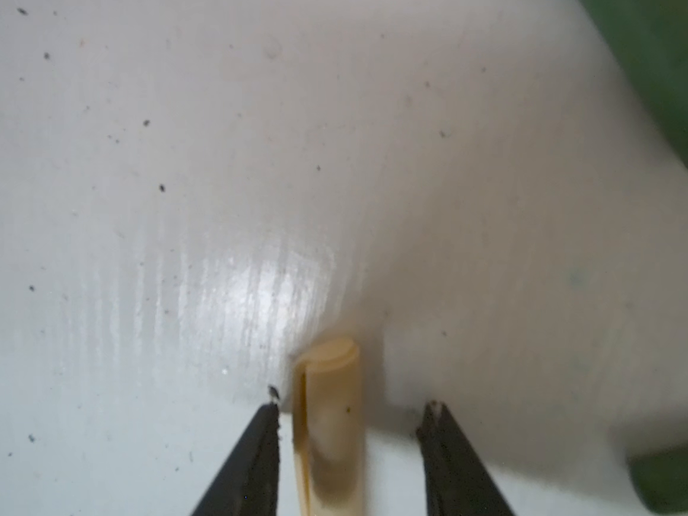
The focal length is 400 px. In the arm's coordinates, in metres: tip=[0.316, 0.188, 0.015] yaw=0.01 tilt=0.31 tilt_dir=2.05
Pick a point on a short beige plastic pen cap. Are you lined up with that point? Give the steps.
Short beige plastic pen cap: at (331, 427)
Going straight down, the gripper lands at: (346, 427)
Gap right in the picture: about -0.003 m
Gap up in the picture: about 0.003 m
Picture right, in the arm's axes = (cos(yaw), sin(yaw)) = (cos(0.01), sin(0.01)) = (1.000, 0.010)
Picture up, in the arm's axes = (-sin(yaw), cos(yaw)) = (-0.010, 1.000)
Move = gap right * picture right + gap up * picture up = -0.003 * (1.000, 0.010) + 0.003 * (-0.010, 1.000) = (-0.003, 0.003) m
Goal = tip + move = (0.316, 0.188) + (-0.003, 0.003) = (0.313, 0.191) m
Length of the move = sqrt((-0.003)^2 + 0.003^2) = 0.004 m
Lined up (within 0.02 m)? 0.004 < 0.02, so yes
